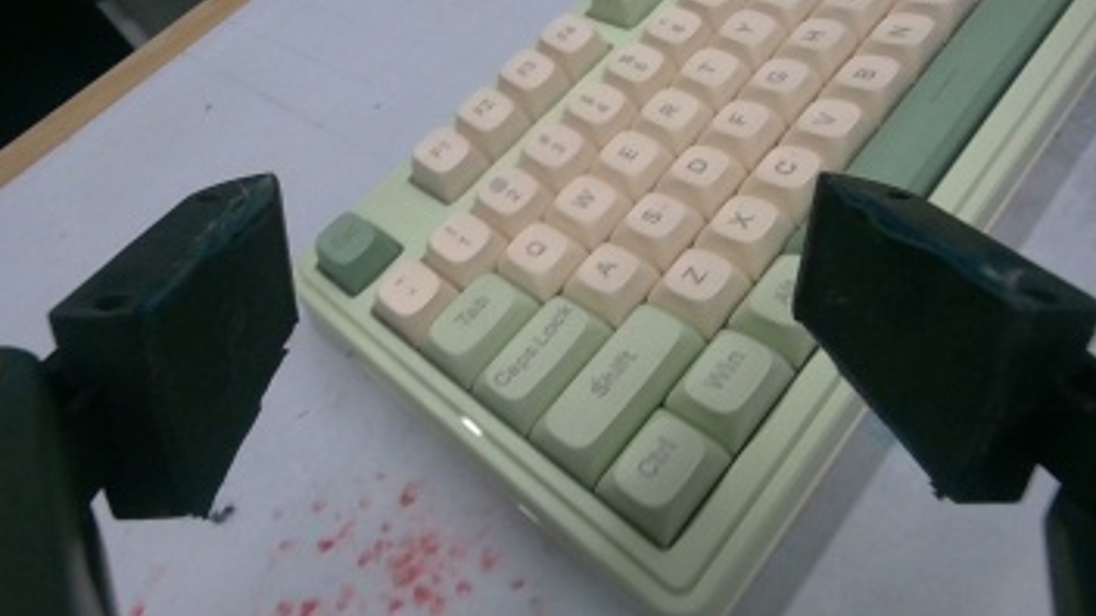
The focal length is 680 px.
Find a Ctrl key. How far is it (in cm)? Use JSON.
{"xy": [658, 480], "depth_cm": 13.0}
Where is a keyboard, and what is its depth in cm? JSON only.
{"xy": [867, 29], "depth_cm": 19.0}
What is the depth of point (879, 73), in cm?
17.3
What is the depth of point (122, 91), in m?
0.412
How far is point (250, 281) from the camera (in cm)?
9.1
